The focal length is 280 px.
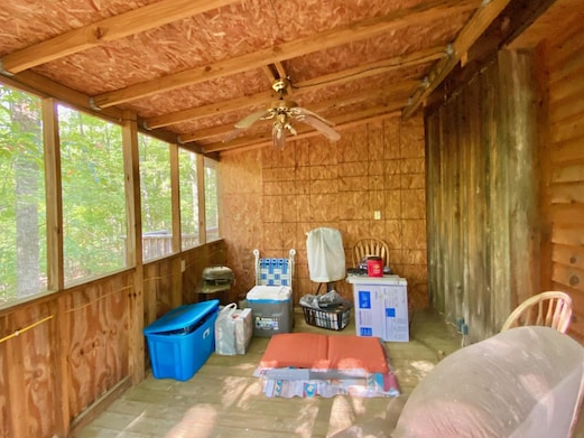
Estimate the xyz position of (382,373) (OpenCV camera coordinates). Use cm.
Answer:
(81, 138, 264)

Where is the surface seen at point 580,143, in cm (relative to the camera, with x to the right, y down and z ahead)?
(170, -45, 170)

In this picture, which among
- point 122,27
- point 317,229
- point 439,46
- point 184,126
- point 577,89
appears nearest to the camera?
point 122,27

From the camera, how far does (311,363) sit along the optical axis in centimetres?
275

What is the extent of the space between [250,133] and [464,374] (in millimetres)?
3856

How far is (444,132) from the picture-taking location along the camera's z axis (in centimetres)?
347

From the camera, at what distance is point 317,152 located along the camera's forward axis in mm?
4416

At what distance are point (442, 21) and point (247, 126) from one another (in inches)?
63.4

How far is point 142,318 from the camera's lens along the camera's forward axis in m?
2.69

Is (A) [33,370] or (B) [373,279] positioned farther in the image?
(B) [373,279]

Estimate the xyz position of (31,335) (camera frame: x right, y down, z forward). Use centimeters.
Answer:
(-165, 73, 177)

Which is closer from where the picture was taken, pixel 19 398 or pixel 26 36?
pixel 26 36

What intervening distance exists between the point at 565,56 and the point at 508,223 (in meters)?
1.11

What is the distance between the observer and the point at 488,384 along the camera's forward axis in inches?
32.5

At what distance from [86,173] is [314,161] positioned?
3.06 meters

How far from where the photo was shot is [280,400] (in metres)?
2.39

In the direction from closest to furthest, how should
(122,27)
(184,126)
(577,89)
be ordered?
1. (122,27)
2. (577,89)
3. (184,126)

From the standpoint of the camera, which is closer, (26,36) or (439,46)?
(26,36)

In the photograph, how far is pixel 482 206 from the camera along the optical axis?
265 cm

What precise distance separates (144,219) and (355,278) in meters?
2.57

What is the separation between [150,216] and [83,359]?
156 cm

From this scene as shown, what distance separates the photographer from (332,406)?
2.29 m

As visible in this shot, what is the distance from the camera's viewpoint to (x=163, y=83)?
2.01 m
